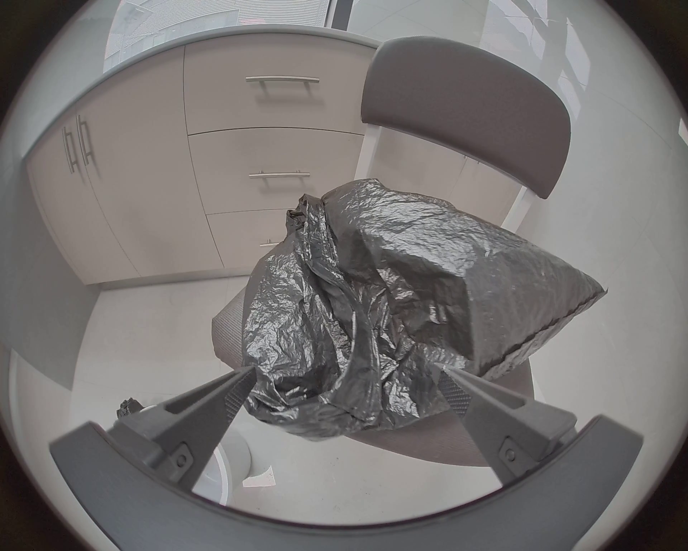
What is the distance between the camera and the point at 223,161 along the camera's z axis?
1.177ft

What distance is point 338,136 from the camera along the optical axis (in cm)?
39.6

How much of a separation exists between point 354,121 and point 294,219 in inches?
12.23

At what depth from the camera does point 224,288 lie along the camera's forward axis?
0.672 m

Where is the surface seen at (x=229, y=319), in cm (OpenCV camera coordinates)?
(-10.9, 4.2, 15.6)

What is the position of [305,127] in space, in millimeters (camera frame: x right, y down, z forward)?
(-93, -348, 361)

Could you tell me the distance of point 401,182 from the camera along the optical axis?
0.539 meters

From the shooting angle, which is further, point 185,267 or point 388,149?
point 185,267

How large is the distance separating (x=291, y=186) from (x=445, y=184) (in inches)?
21.01

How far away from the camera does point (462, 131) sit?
227 millimetres

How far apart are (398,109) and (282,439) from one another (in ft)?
2.596

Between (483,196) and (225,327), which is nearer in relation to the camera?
(225,327)

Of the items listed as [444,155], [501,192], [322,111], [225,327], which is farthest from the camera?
[501,192]

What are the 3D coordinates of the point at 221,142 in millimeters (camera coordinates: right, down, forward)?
(-287, -311, 324)

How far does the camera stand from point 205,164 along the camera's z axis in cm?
34.5

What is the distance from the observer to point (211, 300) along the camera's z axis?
62.4 cm

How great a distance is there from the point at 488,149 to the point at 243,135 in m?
0.501

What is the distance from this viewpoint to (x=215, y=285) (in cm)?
67.1

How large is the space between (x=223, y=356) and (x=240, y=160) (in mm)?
447

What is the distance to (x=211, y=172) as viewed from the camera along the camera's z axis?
365 millimetres

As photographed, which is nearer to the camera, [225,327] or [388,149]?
[225,327]

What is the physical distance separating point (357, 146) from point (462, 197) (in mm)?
492

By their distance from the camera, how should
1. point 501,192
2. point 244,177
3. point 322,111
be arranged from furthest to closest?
point 501,192 > point 244,177 > point 322,111
